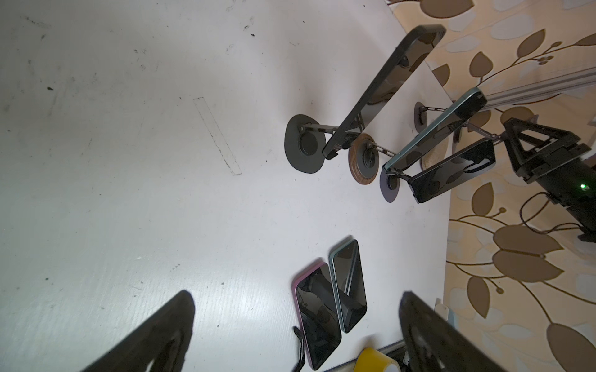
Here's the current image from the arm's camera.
- For the next grasp on the purple phone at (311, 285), shift left or shift right?
- Right
- What distance along the pointing axis separates the jaws from the purple phone?
- Approximately 15.1 centimetres
